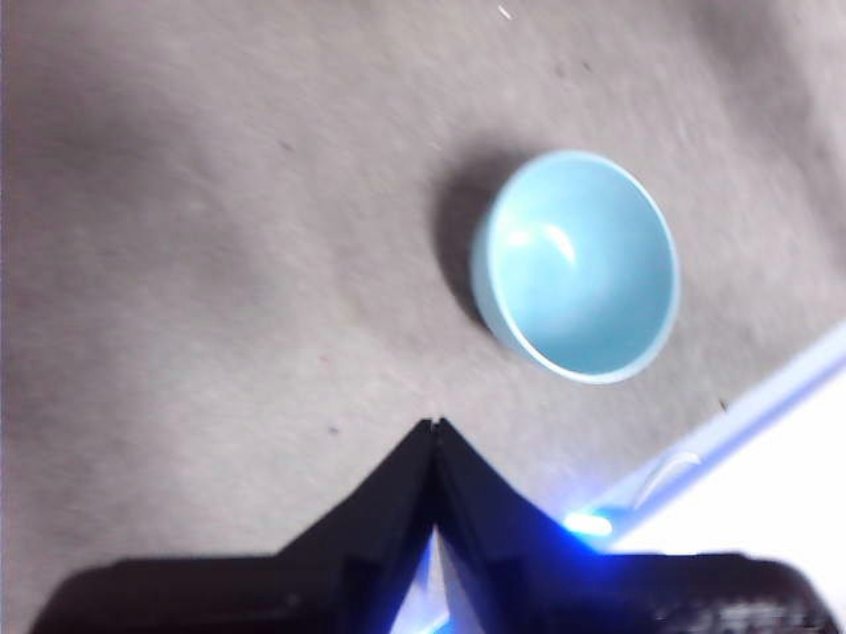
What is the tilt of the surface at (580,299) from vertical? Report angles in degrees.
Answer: 59°
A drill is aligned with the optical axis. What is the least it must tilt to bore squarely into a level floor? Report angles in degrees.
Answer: 25°
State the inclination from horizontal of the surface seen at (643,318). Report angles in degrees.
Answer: 65°
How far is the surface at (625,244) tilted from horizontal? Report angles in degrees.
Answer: 62°
